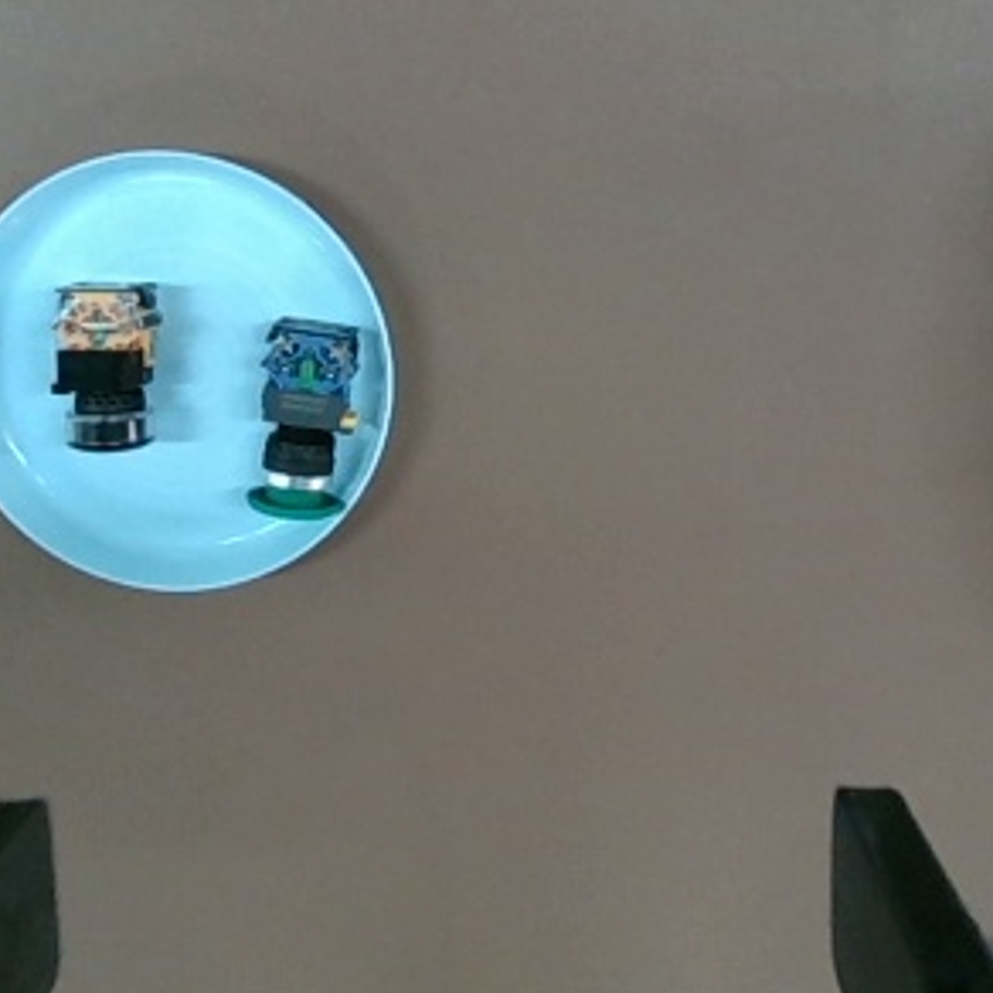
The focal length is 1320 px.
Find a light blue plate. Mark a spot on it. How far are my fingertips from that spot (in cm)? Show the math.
Where the fingertips would meet: at (451, 819), depth ≈ 16.4 cm
Light blue plate: at (239, 256), depth ≈ 54.7 cm
Ahead = object depth - fingertip depth = 54.7 - 16.4 = 38.3 cm
Right of the fingertips ≈ -11.2 cm
Down from the fingertips ≈ -8.9 cm
Distance = sqrt(ahead^2 + right^2 + down^2) = sqrt(38.3^2 + (-11.2)^2 + (-8.9)^2) = 40.9 cm
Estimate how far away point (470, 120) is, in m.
0.539
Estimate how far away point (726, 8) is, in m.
0.530
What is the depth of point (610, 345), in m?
0.554
